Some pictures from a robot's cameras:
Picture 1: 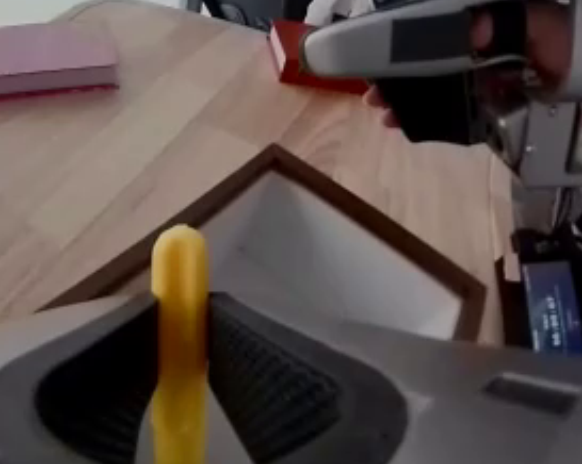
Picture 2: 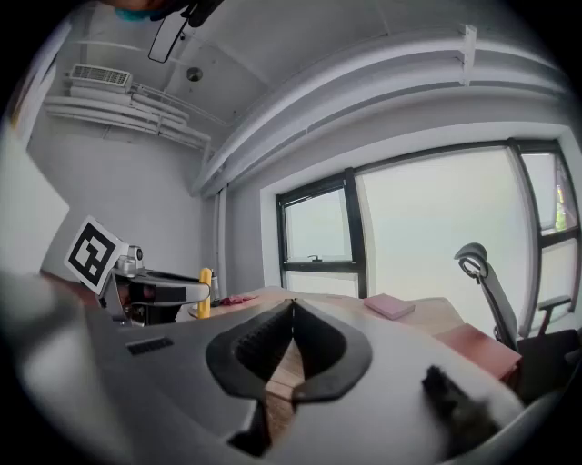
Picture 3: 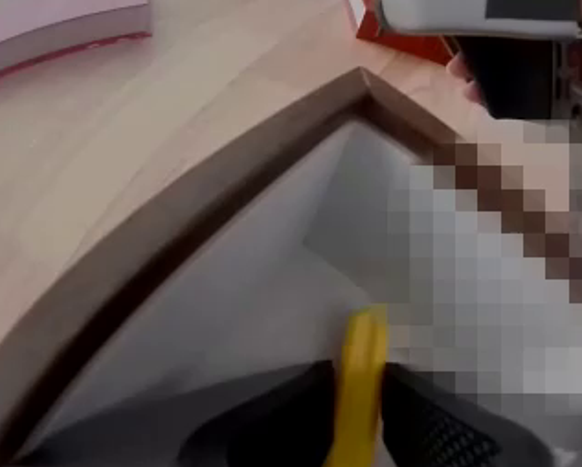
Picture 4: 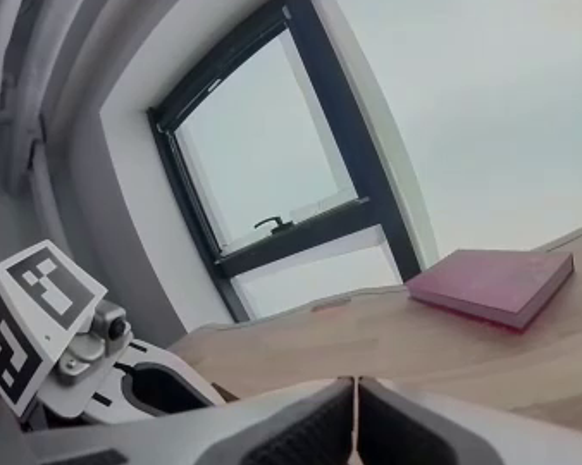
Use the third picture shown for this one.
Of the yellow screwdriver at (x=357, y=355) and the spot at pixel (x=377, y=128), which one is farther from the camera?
The yellow screwdriver at (x=357, y=355)
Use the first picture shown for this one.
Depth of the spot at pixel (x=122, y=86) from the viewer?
30.2 centimetres
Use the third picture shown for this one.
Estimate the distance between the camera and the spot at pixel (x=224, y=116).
18.0 centimetres
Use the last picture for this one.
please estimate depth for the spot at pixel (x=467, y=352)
23.5 centimetres
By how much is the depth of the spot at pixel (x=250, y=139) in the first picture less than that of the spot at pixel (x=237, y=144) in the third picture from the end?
69.4 centimetres
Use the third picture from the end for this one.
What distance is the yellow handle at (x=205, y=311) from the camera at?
16.9 centimetres
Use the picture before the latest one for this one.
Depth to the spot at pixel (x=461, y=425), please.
5.1 centimetres
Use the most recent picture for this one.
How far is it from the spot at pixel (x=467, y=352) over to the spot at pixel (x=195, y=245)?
126.3 centimetres
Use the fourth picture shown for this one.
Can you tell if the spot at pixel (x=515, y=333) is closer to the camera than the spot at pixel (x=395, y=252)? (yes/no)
Yes
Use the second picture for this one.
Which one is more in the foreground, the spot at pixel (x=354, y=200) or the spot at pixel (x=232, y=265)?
The spot at pixel (x=354, y=200)
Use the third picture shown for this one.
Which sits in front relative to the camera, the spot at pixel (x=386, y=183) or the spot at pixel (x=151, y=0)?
The spot at pixel (x=386, y=183)
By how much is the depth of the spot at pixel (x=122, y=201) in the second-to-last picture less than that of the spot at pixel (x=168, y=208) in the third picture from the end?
140.0 centimetres
